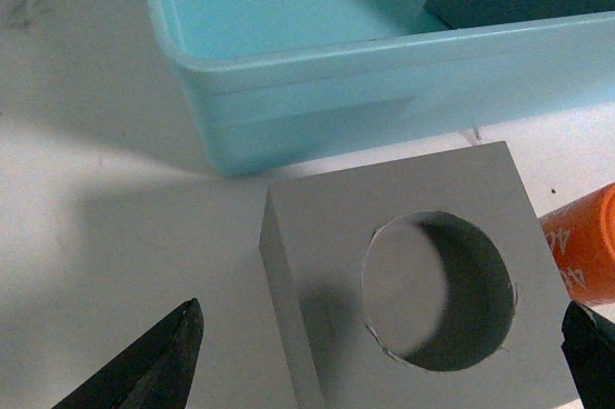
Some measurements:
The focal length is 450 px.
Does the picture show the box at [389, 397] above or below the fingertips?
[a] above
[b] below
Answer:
b
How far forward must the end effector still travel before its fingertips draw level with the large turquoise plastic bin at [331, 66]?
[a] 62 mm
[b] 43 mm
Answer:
a
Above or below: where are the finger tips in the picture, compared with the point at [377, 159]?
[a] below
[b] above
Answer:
a
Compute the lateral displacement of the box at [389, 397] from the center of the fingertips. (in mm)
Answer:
7 mm right
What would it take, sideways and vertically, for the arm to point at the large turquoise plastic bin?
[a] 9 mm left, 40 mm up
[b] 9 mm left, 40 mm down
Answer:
a
